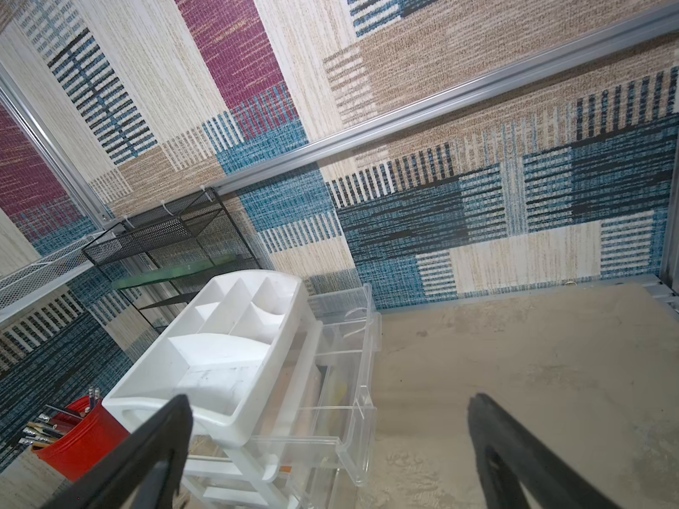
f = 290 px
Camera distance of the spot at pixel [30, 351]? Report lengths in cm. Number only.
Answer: 61.0
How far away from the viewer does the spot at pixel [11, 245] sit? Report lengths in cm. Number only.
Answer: 60.6
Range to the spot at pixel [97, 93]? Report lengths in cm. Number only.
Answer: 59.4
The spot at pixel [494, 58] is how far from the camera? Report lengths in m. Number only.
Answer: 0.441
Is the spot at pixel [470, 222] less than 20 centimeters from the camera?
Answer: no
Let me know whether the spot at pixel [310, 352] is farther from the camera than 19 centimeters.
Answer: yes
